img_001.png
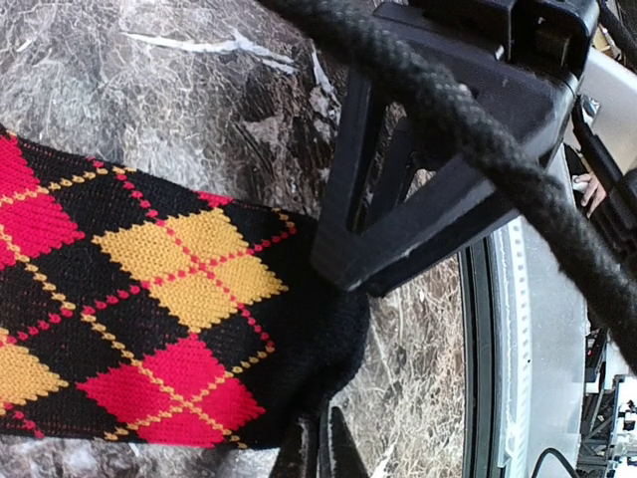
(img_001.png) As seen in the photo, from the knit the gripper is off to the right.
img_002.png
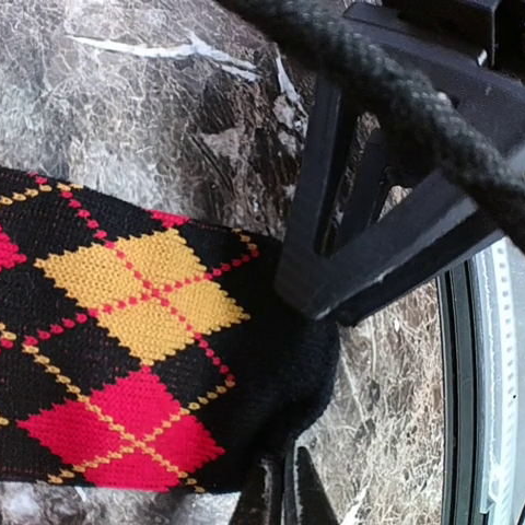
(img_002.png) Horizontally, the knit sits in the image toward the left.
